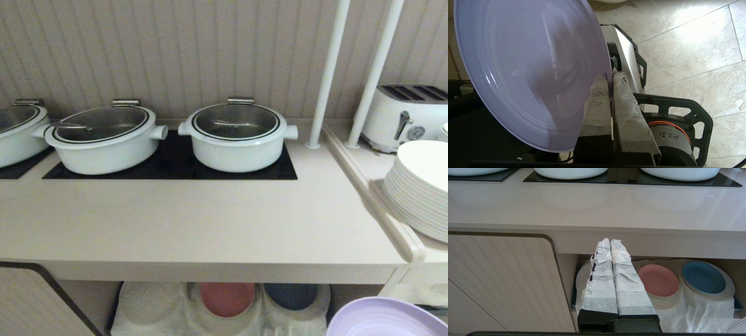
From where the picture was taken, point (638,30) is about 95.8 centimeters away.
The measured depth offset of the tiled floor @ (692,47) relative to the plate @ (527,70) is 69.5 centimeters.
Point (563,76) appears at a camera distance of 18.7 centimeters.
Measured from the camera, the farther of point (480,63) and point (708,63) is point (708,63).
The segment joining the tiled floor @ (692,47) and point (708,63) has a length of 13.8 centimeters.
